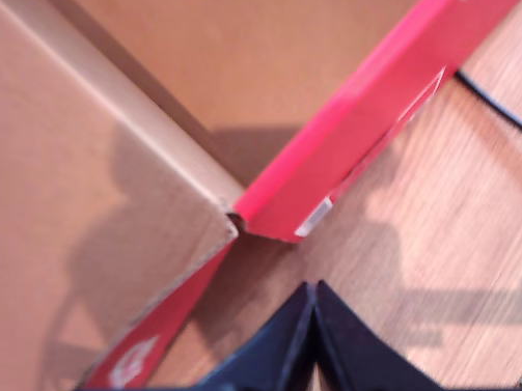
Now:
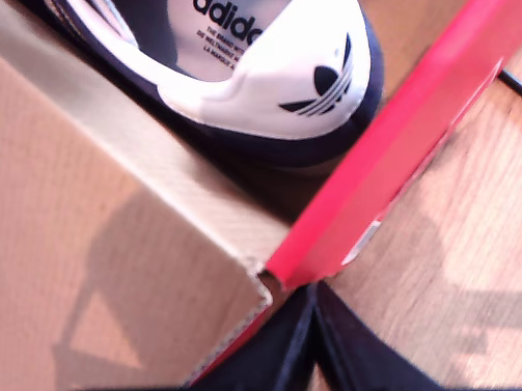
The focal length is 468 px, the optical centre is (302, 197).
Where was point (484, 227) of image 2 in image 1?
[420, 201]
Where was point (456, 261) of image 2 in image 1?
[394, 231]
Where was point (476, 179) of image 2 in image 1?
[416, 160]
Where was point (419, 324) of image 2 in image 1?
[360, 285]
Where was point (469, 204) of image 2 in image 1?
[408, 181]
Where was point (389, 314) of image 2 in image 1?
[334, 276]
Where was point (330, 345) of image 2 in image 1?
on the gripper
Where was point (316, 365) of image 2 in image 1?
on the gripper
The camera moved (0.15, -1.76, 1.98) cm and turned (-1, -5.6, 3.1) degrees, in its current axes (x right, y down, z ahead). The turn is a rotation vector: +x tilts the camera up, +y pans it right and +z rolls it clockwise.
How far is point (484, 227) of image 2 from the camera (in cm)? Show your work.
Match in image 1: (420, 201)
Lens distortion: small
Corrected for the turn = (420, 201) rotated by (1, 5.6, -3.1) degrees = (470, 185)
Shift in y = 185 - 227 = -42 px
Pixels from centre = 185 - 197 = -12 px
Depth = (focal length · move down - pixels from centre · move ahead) / shift = (468 · (-1.76) - (-12) · 1.98) / (-42) = (-823.68 - (-23.76)) / (-42) = -799.92 / (-42) = 19.0 cm
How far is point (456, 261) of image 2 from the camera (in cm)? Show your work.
Match in image 1: (394, 231)
Lens distortion: small
Corrected for the turn = (394, 231) rotated by (1, 5.6, -3.1) degrees = (444, 217)
Shift in y = 217 - 261 = -44 px
Pixels from centre = 217 - 197 = 20 px
Depth = (focal length · move down - pixels from centre · move ahead) / shift = (468 · (-1.76) - 20 · 1.98) / (-44) = (-823.68 - 39.6) / (-44) = -863.28 / (-44) = 19.6 cm
